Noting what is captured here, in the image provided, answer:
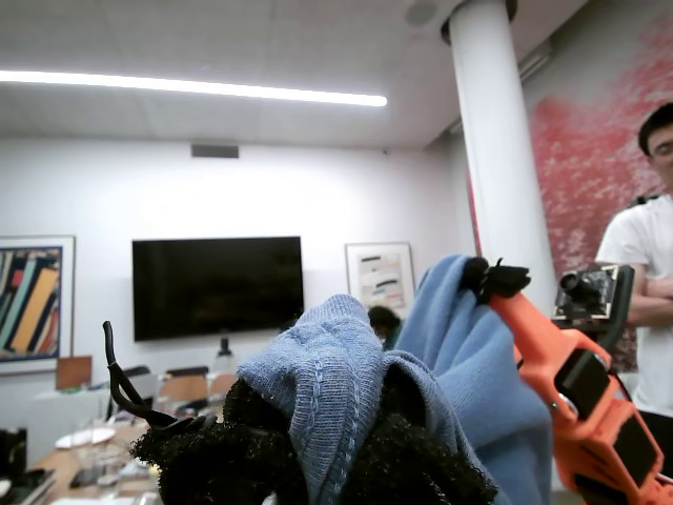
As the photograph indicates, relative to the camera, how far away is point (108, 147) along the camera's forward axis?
381.7 centimetres

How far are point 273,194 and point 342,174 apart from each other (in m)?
0.842

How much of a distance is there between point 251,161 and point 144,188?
114.5cm

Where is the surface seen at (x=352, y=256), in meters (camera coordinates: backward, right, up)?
(-4.067, 0.156, -0.066)

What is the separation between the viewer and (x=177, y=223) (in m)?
3.830

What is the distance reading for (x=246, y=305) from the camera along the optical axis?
3782 millimetres

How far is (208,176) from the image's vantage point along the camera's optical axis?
156.67 inches

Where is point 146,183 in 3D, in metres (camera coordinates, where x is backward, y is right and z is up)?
(-3.835, -2.014, 0.699)

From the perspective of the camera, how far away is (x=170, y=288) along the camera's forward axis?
11.969ft

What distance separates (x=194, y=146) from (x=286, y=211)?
4.023 ft

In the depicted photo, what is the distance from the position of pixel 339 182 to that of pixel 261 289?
5.015ft

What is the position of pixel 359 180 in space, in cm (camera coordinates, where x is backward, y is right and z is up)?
(-433.1, 24.1, 83.1)

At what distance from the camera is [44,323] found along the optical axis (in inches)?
135.30

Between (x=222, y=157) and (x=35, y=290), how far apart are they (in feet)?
7.239

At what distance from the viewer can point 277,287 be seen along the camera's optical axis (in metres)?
3.868

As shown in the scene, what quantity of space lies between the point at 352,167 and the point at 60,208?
3065 mm

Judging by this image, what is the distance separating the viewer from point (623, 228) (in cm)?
107.3

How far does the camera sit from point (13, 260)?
3454 millimetres
